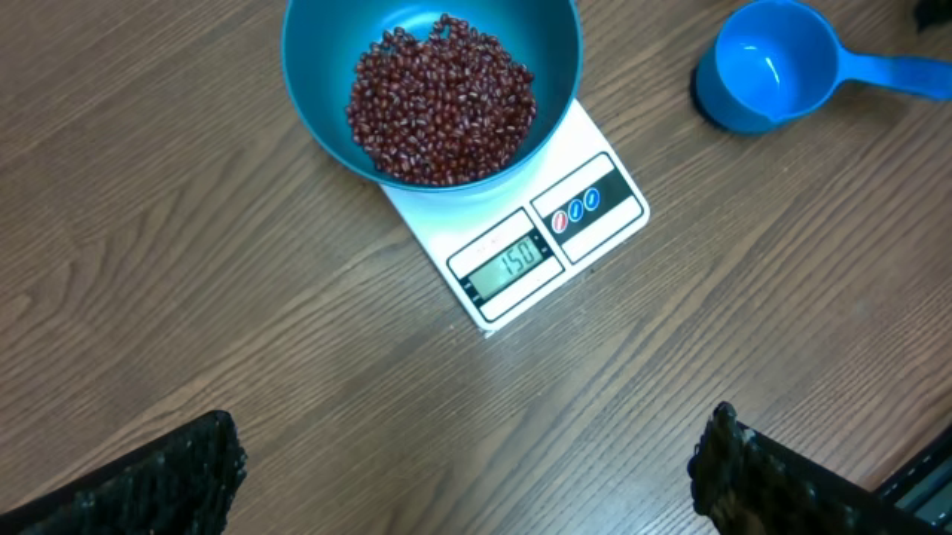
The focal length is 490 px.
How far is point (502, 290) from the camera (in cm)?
34.5
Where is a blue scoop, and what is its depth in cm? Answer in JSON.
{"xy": [778, 64], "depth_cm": 37.5}
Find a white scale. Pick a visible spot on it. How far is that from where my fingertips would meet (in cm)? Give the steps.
Where the fingertips would meet: pixel (473, 439), depth ≈ 9.5 cm
White scale: pixel (513, 235), depth ≈ 34.5 cm
Forward = object depth − fingertip depth = 34.5 − 9.5 = 25.0 cm
Right of the fingertips ≈ 2.6 cm
Down from the fingertips ≈ -5.7 cm
Straight-line distance = √(forward² + right² + down²) = √(25.0² + 2.6² + (-5.7)²) = 25.8 cm
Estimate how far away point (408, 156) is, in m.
0.31
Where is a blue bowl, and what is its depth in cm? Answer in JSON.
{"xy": [332, 27], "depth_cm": 30.3}
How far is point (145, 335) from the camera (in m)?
0.35
